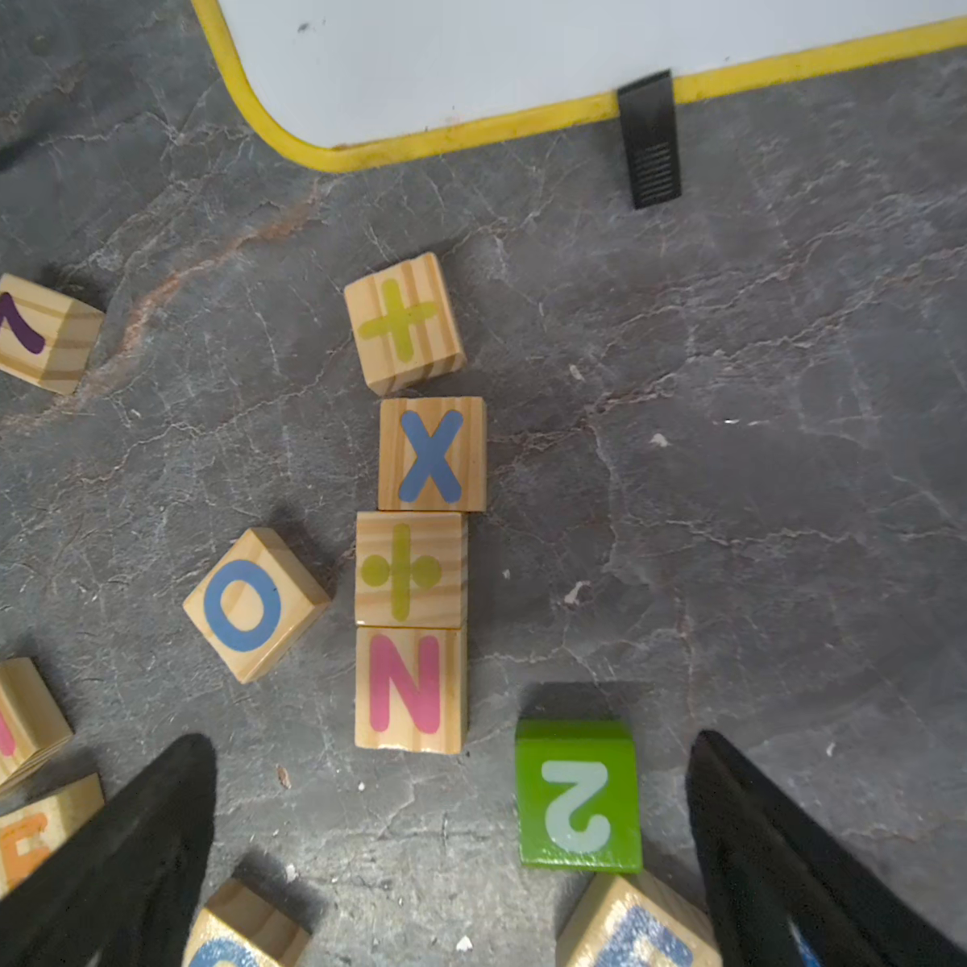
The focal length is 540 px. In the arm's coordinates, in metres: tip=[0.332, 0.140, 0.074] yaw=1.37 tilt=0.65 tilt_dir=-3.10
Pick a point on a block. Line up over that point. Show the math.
Block: at (258, 599)
Going straight down, the gripper lands at: (494, 695)
Gap right in the picture ≈ -0.066 m
Gap up in the picture ≈ 0.024 m
Picture right, in the arm's axes = (cos(yaw), sin(yaw)) = (cos(1.37), sin(1.37)) = (0.199, 0.980)
Picture up, in the arm's axes = (-sin(yaw), cos(yaw)) = (-0.980, 0.199)
Move = gap right × picture right + gap up × picture up = -0.066 × (0.199, 0.980) + 0.024 × (-0.980, 0.199) = (-0.037, -0.060) m
New position = tip + move = (0.332, 0.140) + (-0.037, -0.060) = (0.295, 0.080) m
Distance to move = √((-0.037)² + (-0.060)²) = 0.070 m
Lined up already (within 0.02 m)? 0.070 ≥ 0.02, so no
